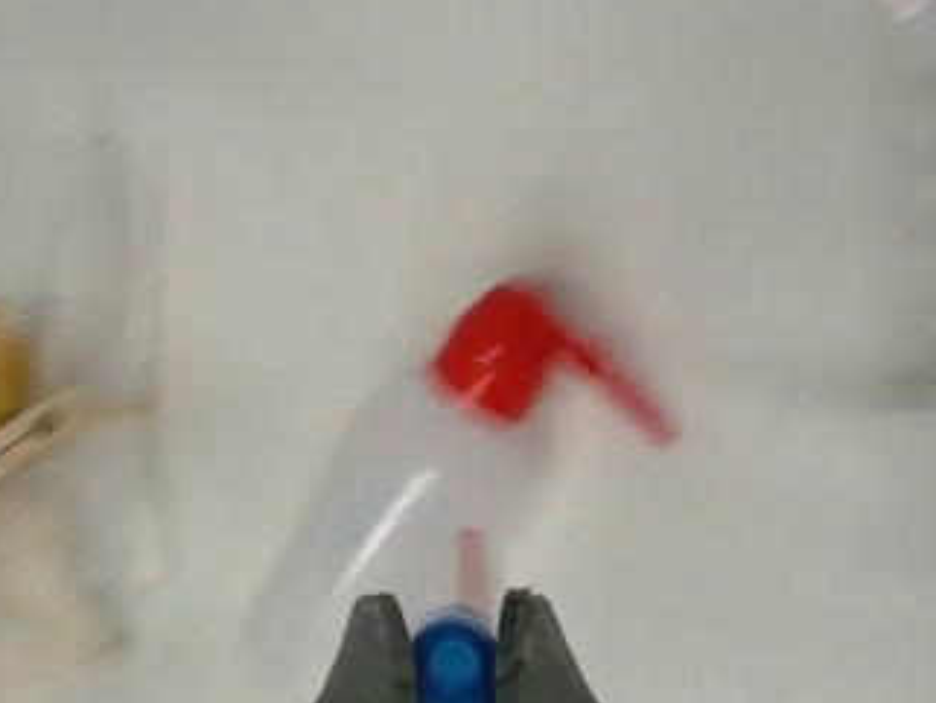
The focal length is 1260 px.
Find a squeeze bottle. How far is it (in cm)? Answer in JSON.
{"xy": [441, 456], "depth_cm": 37.6}
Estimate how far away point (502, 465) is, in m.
0.385
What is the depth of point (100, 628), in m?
0.505
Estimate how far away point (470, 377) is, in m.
0.374
